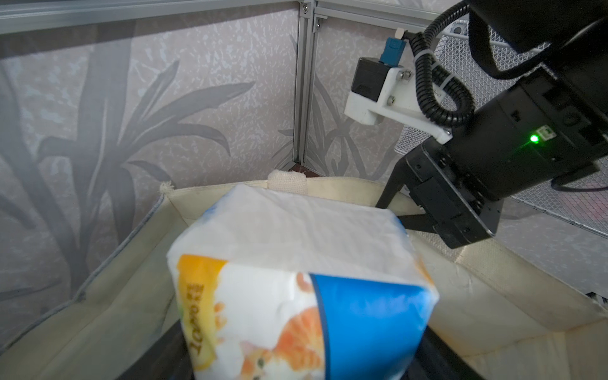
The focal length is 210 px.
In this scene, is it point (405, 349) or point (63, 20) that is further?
point (63, 20)

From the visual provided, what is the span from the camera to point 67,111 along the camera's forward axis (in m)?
0.224

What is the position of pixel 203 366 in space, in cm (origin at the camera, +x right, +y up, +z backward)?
(-2.8, -4.7, -6.1)

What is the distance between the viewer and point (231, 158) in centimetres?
46.1

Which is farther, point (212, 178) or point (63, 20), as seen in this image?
point (212, 178)

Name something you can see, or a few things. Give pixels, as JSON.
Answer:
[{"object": "cat-print tissue pack", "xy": [296, 263]}]

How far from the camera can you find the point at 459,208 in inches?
5.20

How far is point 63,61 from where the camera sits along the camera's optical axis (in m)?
0.207

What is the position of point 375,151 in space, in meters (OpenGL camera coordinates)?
(0.188, 0.092, -0.551)

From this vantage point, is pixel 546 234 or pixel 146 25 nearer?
pixel 146 25

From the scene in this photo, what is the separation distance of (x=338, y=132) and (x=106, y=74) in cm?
47.0

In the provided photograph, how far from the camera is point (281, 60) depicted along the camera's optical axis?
46.1cm

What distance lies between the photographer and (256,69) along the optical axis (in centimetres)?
41.4

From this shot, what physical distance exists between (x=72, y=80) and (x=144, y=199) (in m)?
0.166

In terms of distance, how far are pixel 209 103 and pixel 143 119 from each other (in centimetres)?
10.6

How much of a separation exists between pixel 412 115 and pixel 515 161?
6.4 cm

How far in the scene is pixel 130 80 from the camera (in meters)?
0.258

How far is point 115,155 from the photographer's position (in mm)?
277
